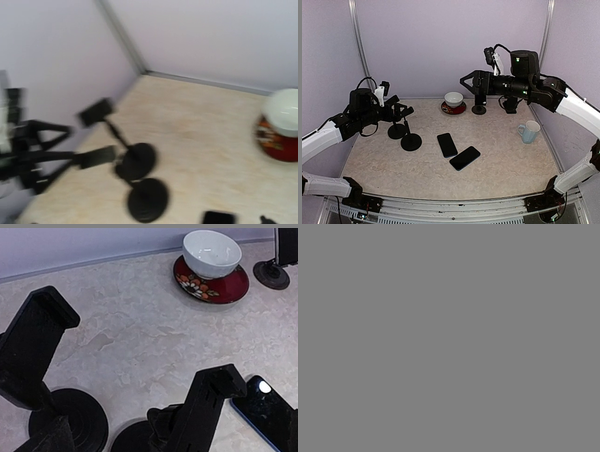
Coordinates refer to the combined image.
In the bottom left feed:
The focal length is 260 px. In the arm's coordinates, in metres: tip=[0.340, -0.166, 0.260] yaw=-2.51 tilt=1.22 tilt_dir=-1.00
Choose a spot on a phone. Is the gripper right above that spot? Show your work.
Phone: pixel (269, 413)
Where the gripper would land: (171, 446)
Error right in the picture ≈ 0.175 m
Error up in the picture ≈ 0.091 m
Picture right, in the arm's axes = (cos(yaw), sin(yaw)) = (cos(-2.51), sin(-2.51)) = (-0.807, -0.590)
Picture up, in the arm's axes = (-sin(yaw), cos(yaw)) = (0.590, -0.807)
Move = error right × picture right + error up × picture up = 0.175 × (-0.807, -0.590) + 0.091 × (0.590, -0.807) = (-0.088, -0.177) m
Goal = tip + move = (0.340, -0.166) + (-0.088, -0.177) = (0.252, -0.343) m
Distance to move = √((-0.088)² + (-0.177)²) = 0.198 m
Lined up (within 0.02 m)? 0.198 ≥ 0.02, so no
